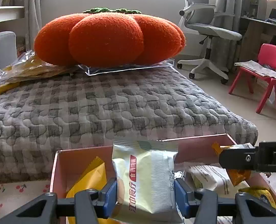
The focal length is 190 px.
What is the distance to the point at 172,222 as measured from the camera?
121 mm

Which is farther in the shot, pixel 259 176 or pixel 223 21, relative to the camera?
pixel 223 21

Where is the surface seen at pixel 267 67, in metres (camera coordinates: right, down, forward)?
(1.048, -0.405, 1.266)

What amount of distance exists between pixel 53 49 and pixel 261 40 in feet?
7.220

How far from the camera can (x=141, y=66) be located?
451 millimetres

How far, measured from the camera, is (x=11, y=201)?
0.623 feet

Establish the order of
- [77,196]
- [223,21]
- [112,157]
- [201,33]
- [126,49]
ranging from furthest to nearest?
[223,21] → [201,33] → [126,49] → [112,157] → [77,196]

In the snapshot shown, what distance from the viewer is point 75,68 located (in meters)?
0.404

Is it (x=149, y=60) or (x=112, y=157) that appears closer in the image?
(x=112, y=157)

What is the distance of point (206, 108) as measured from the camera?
0.311 meters

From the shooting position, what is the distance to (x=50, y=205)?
0.248 feet

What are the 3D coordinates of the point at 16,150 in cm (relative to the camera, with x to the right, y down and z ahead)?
(-17.1, 4.8, 22.2)

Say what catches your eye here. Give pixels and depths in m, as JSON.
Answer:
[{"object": "open pink box", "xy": [81, 159], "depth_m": 0.226}, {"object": "grey checked cushion", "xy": [96, 108], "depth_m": 0.277}, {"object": "pale yellow-green snack packet", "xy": [147, 182], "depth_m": 0.142}, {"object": "orange pumpkin pillow", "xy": [109, 37], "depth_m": 0.312}]

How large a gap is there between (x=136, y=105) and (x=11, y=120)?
0.197m

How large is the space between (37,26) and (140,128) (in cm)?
181.9

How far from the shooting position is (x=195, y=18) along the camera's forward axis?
1535 millimetres

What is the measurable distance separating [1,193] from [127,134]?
8.12 inches

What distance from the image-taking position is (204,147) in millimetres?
266
